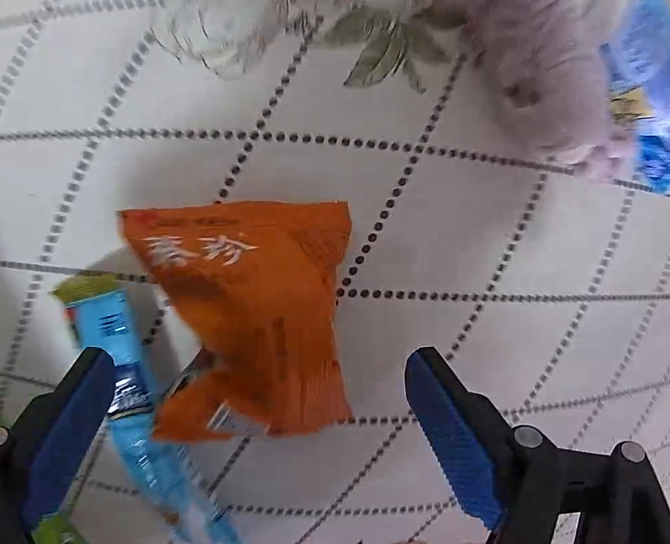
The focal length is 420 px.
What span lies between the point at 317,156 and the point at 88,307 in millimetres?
94

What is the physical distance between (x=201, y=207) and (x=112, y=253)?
41 mm

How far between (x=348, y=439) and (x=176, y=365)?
0.072 metres

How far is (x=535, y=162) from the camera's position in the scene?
142mm

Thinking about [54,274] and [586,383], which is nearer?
[54,274]

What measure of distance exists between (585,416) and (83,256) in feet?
0.767

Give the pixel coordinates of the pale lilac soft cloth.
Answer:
(545, 48)

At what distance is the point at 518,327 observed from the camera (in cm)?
15.4

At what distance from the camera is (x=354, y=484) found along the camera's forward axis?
0.522 ft

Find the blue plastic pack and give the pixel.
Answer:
(660, 81)

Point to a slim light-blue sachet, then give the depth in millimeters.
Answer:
(134,398), 128 millimeters

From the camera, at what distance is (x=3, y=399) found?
0.136 metres

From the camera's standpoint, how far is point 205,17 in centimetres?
11.8

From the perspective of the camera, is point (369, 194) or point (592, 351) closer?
point (369, 194)

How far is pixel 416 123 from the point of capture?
134 millimetres

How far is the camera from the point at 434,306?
14.7 cm

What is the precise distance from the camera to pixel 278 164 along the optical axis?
131 mm

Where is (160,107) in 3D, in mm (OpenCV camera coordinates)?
(-58, -56, 123)

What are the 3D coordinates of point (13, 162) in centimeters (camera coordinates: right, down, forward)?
(-12.1, -4.0, 11.8)

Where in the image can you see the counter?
(491, 250)

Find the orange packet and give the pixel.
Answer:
[255, 317]
